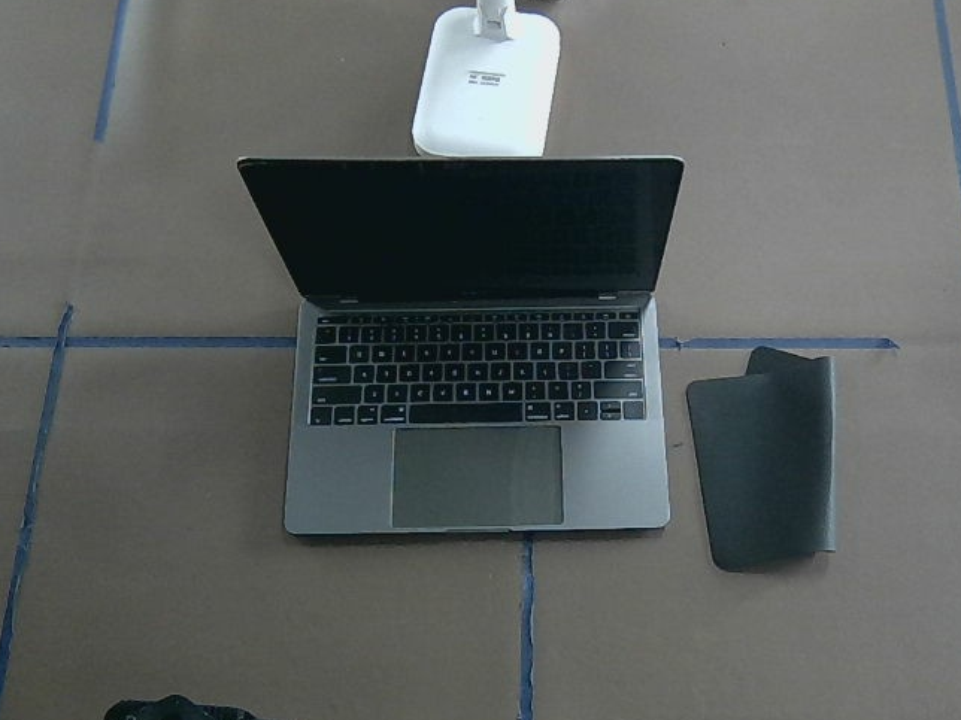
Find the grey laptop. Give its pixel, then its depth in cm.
(476, 349), 89.0 cm
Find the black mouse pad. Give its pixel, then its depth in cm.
(766, 433), 86.2 cm
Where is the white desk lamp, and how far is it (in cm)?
(485, 87), 96.9 cm
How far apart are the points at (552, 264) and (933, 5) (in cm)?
48.5
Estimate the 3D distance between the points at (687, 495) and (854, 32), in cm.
51.7
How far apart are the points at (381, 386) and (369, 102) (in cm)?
30.2
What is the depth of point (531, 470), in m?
0.85
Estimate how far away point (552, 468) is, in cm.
85.0
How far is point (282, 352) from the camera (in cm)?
89.3
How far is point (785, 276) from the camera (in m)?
0.93
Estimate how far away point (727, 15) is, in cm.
102.8
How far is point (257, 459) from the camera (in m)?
0.86
